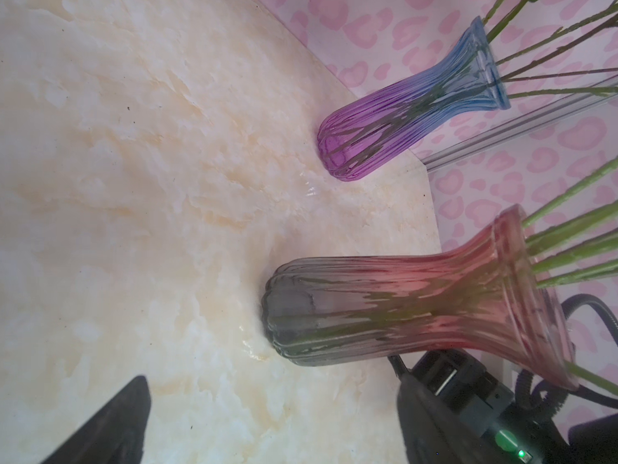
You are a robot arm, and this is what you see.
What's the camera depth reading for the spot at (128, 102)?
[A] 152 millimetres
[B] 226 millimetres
B
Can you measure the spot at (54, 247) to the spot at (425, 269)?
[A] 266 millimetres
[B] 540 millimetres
A
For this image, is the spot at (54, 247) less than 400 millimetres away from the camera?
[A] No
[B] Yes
B
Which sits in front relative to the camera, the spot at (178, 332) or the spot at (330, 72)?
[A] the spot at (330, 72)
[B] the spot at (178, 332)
B
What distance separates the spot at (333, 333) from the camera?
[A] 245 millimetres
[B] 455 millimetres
A
